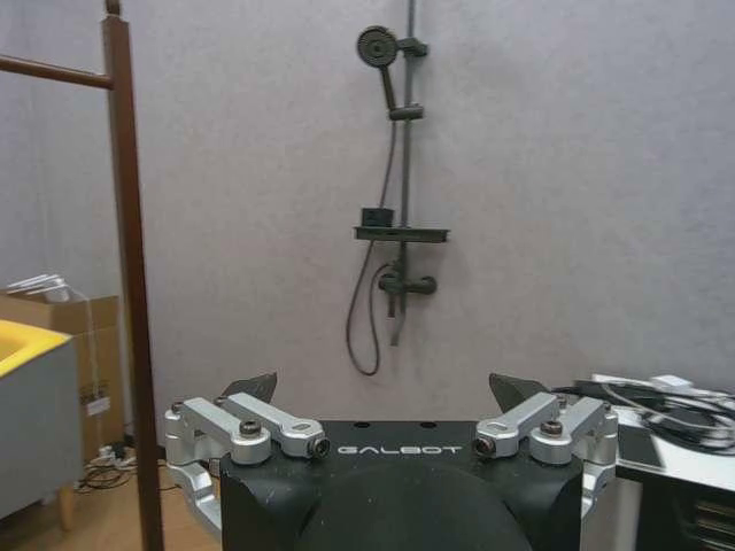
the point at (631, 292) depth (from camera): 122 cm
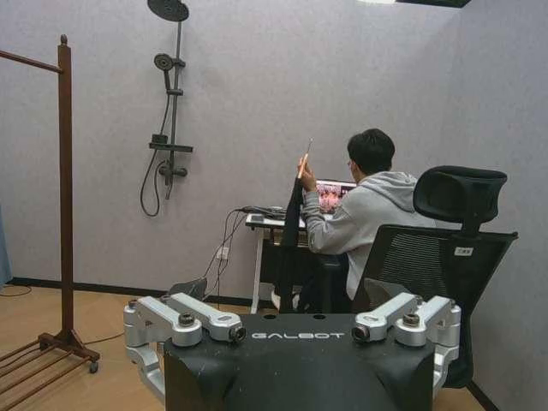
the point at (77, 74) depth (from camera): 228 cm
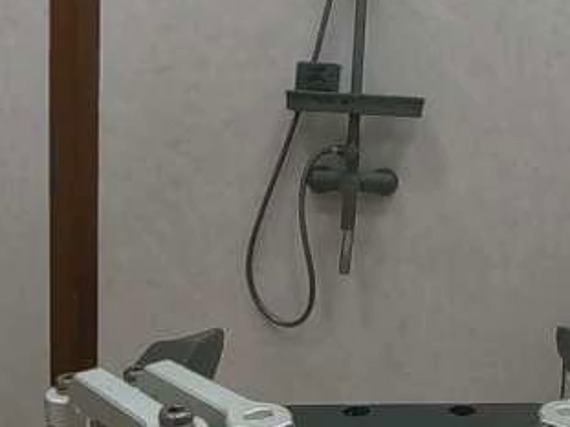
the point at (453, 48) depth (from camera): 152 cm
